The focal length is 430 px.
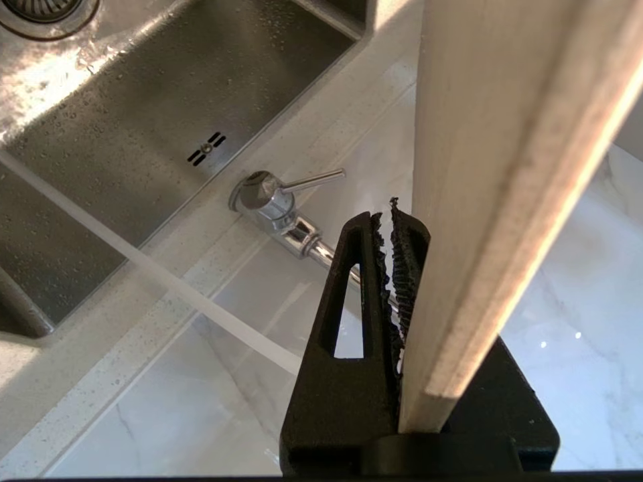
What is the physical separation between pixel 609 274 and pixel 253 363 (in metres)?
0.470

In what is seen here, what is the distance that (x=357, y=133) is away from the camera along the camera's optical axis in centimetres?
61.1

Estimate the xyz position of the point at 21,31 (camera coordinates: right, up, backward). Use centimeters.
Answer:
(-29.4, 20.6, -43.8)

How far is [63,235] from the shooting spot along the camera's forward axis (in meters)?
0.462

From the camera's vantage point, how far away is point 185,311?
1.732 feet

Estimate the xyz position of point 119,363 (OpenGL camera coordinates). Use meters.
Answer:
(-0.230, -0.139, -0.502)

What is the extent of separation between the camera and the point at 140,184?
0.480m

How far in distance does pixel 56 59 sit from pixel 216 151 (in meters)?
0.191

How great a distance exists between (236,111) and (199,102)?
0.044 meters

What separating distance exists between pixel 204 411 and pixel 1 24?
1.438 feet

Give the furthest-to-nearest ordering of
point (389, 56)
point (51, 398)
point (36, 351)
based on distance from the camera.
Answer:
1. point (389, 56)
2. point (51, 398)
3. point (36, 351)

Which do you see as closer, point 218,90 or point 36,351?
point 36,351

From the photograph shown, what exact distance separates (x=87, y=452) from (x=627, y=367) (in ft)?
2.061

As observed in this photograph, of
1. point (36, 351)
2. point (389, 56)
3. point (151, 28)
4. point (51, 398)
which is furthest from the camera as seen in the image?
point (389, 56)

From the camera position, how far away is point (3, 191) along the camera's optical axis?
0.474 m

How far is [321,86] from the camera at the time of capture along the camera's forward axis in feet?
1.719

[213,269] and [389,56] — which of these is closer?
[213,269]

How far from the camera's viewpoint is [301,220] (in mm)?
498

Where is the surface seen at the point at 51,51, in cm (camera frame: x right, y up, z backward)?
(-28.5, 20.0, -46.8)

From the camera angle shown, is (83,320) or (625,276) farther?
(625,276)

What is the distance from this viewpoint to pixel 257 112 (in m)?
0.511

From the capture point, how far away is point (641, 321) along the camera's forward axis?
20.36 inches

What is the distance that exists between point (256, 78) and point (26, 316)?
351 millimetres
